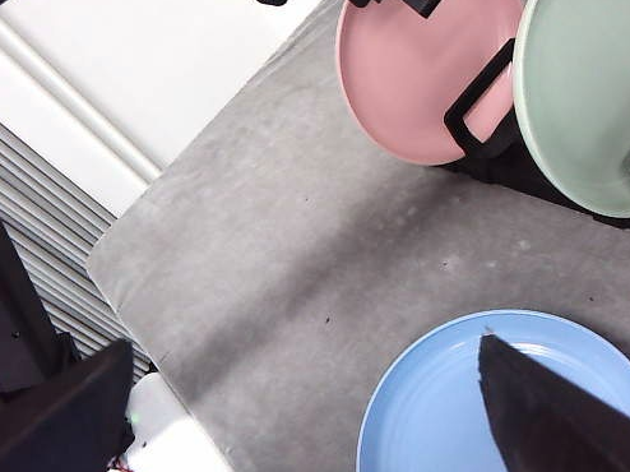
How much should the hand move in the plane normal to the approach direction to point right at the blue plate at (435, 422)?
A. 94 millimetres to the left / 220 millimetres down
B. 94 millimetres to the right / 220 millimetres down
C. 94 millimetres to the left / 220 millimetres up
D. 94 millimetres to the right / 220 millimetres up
B
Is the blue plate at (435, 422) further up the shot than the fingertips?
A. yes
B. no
B
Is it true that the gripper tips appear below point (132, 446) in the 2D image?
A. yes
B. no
B
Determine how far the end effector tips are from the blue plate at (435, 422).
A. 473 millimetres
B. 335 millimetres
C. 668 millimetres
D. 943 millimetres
B
